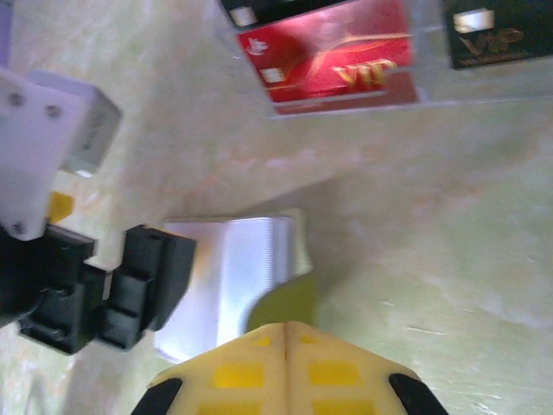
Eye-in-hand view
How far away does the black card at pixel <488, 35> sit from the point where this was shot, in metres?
0.134
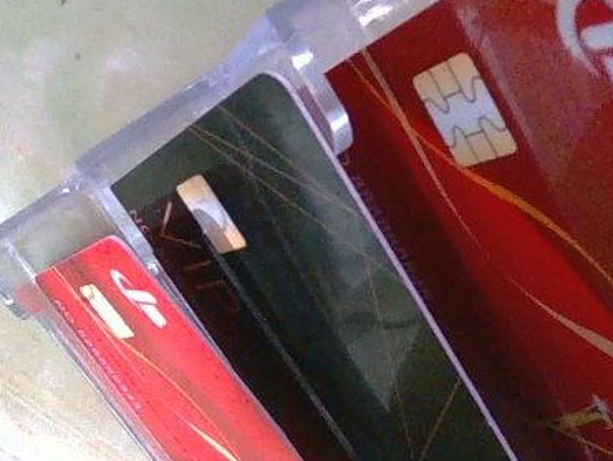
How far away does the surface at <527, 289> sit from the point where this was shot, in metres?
0.071
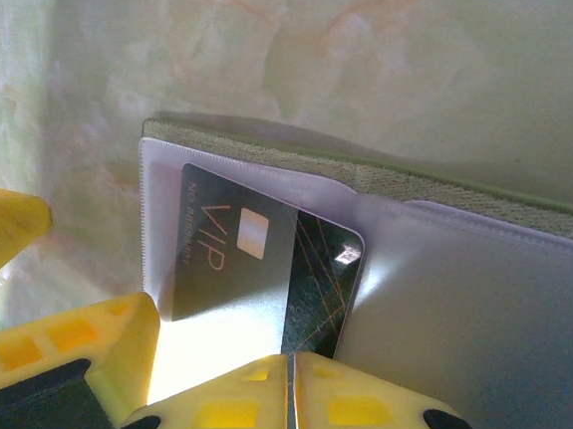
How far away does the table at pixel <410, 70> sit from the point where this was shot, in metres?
0.076
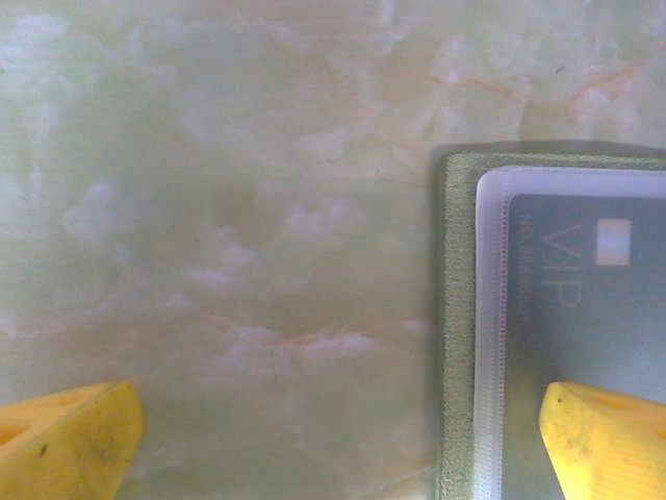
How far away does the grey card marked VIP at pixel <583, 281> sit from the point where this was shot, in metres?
0.097
